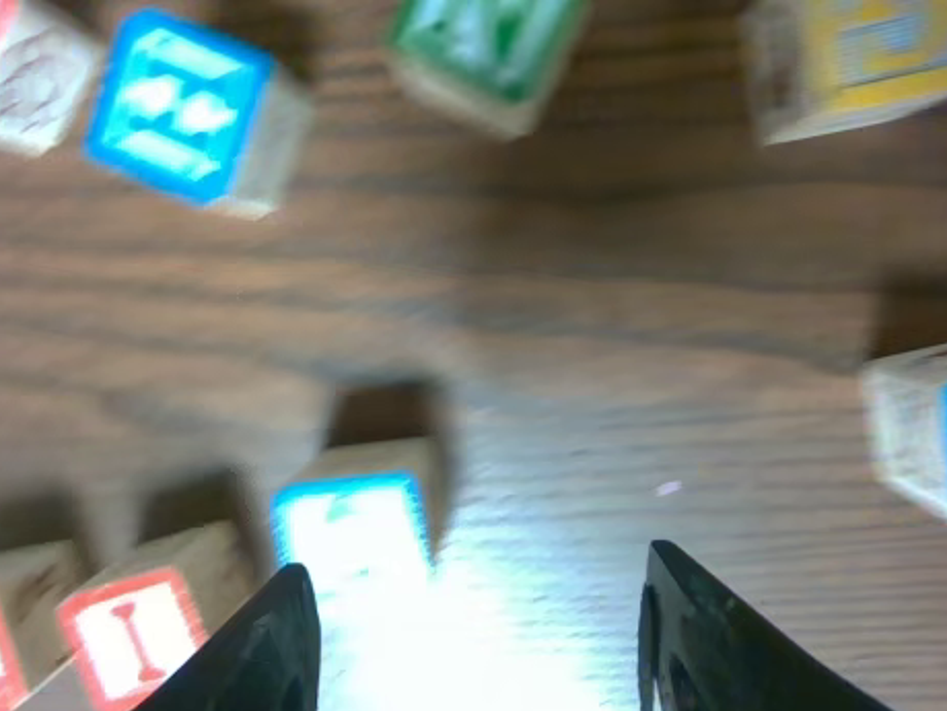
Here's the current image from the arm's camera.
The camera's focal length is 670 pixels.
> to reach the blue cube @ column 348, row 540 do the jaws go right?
no
